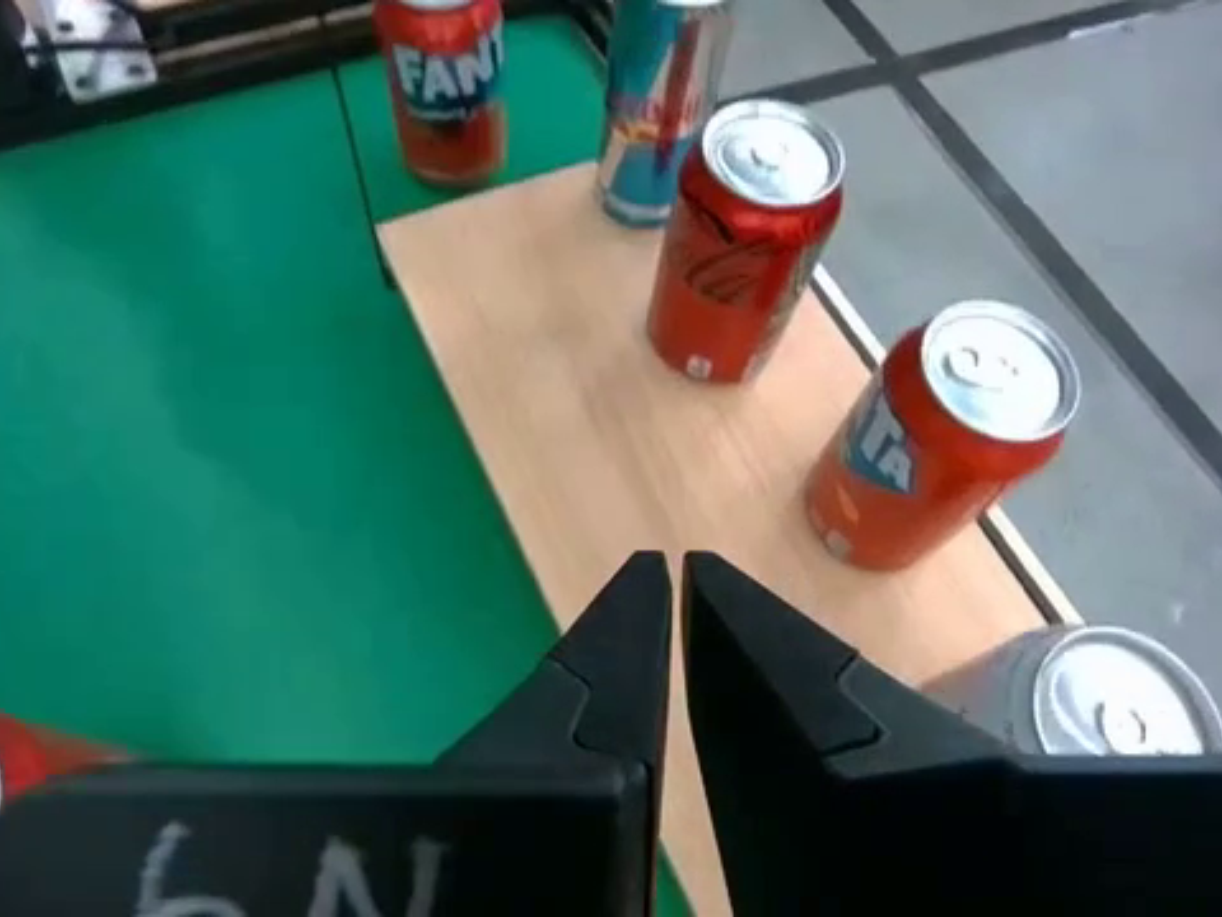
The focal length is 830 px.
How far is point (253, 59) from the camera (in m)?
0.52
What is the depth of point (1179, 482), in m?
1.42
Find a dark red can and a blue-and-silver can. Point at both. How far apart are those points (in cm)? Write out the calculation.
Dark red can: pixel (426, 42), depth ≈ 41.4 cm
Blue-and-silver can: pixel (658, 110), depth ≈ 37.5 cm
Difference across the image ≈ 12.5 cm
Depth difference = 41.4 - 37.5 = 3.9 cm
Distance = sqrt(difference across the image^2 + depth difference^2) = sqrt(12.5^2 + 3.9^2) = 13.1 cm
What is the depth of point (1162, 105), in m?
1.86
